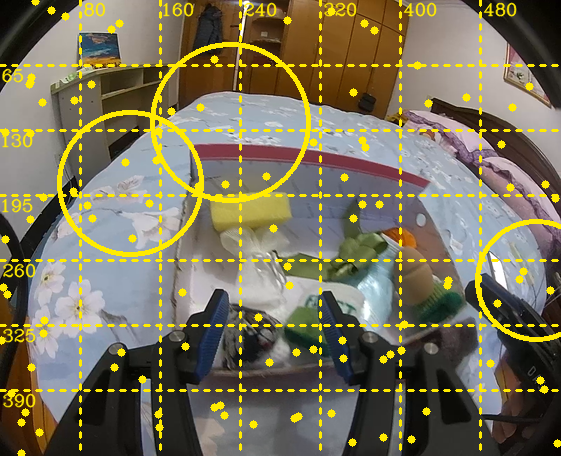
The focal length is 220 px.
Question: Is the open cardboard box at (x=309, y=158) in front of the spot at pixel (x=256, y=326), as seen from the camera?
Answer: no

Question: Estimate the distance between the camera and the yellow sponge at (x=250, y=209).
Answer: 7.0 inches

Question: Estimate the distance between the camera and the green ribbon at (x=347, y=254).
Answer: 7.7 inches

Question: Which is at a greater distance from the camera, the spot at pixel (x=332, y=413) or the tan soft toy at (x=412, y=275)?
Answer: the tan soft toy at (x=412, y=275)

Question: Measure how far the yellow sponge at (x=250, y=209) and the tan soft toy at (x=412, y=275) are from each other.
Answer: 6.2 inches

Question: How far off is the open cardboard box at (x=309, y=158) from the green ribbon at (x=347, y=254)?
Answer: 3.8 inches

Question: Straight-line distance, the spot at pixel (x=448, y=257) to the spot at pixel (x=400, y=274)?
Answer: 3.8 inches

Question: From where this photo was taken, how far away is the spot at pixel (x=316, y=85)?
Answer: 87.0 inches

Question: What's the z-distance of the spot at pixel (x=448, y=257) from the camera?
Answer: 7.5 inches

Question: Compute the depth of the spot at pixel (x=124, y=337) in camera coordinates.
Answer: 5.3 inches

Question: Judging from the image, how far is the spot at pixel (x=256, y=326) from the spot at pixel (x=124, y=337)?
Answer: 4.6 inches

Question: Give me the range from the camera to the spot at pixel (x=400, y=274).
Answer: 6.7 inches

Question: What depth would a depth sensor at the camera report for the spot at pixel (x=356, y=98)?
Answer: 90.7 inches

